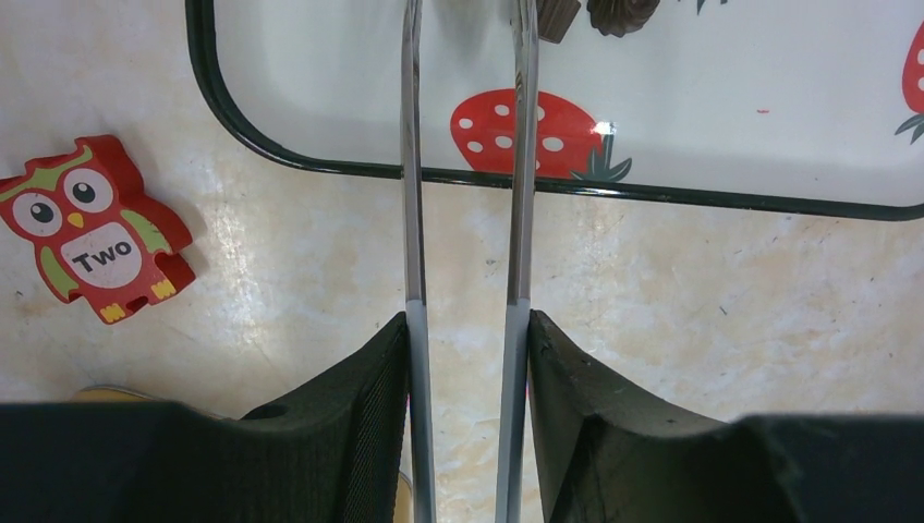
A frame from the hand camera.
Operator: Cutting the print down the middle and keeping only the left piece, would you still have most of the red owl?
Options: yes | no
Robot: yes
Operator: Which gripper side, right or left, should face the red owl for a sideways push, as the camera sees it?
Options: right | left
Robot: left
